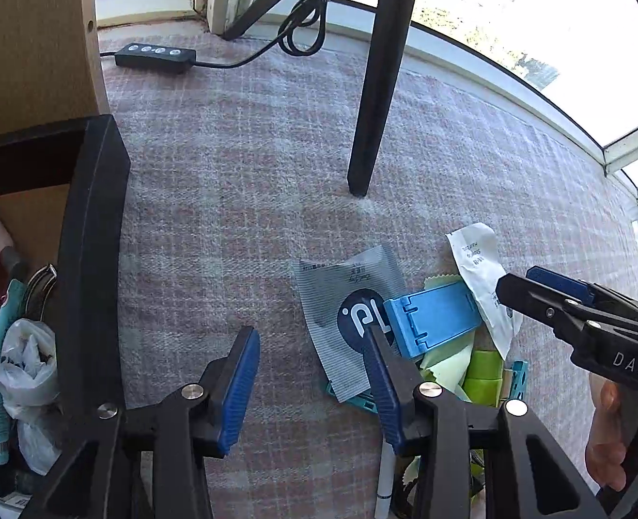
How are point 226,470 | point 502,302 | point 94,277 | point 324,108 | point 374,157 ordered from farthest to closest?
point 324,108, point 374,157, point 502,302, point 226,470, point 94,277

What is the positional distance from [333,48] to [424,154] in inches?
5.11

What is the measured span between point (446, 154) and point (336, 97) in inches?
4.17

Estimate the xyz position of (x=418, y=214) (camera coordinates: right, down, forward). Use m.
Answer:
(0.071, -0.032, 0.203)

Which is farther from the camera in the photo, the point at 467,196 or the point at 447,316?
the point at 467,196

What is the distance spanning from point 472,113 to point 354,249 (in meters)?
0.232

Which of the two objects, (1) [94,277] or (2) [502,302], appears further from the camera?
(2) [502,302]

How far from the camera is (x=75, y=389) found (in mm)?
76

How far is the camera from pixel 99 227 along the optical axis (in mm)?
107

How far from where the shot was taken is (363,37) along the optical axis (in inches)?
9.27

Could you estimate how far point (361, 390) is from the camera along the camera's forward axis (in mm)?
138

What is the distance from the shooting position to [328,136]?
0.638 ft

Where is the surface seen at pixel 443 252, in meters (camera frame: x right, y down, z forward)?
(0.090, -0.005, 0.202)

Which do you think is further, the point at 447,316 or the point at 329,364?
the point at 447,316

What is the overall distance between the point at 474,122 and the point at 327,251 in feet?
0.764

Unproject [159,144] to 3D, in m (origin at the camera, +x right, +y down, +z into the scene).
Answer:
(-0.098, -0.071, 0.155)

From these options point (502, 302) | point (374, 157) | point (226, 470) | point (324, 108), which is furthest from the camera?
point (324, 108)

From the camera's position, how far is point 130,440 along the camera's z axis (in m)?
0.061

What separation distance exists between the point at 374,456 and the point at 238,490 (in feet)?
0.273

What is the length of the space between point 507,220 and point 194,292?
0.267 metres

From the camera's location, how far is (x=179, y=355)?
13.4cm

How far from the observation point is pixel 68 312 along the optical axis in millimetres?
82

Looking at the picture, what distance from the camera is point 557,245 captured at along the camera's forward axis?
27.1 centimetres
